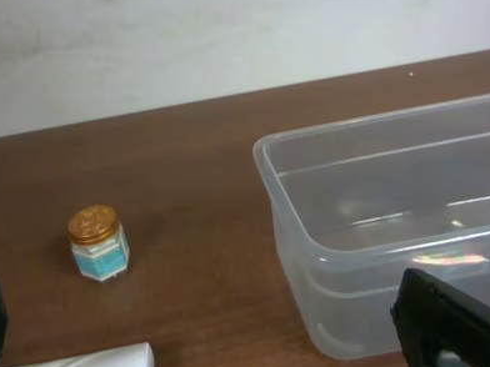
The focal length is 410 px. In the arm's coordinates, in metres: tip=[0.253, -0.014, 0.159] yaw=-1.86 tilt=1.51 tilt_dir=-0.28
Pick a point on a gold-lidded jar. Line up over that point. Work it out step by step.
Gold-lidded jar: pixel (99, 244)
Going straight down, the gripper lands: below the picture
Gap right in the picture ≈ -0.099 m
Gap up in the picture ≈ 0.171 m
Picture right, in the arm's axes = (cos(yaw), sin(yaw)) = (cos(-1.86), sin(-1.86)) = (-0.285, -0.958)
Picture up, in the arm's axes = (-sin(yaw), cos(yaw)) = (0.958, -0.285)
Move = gap right × picture right + gap up × picture up = -0.099 × (-0.285, -0.958) + 0.171 × (0.958, -0.285) = (0.192, 0.046) m
Target = tip + move = (0.253, -0.014) + (0.192, 0.046) = (0.445, 0.032) m
Distance to move = √(0.192² + 0.046²) = 0.197 m
Lined up before moving (within 0.02 m)? 0.197 ≥ 0.02, so no
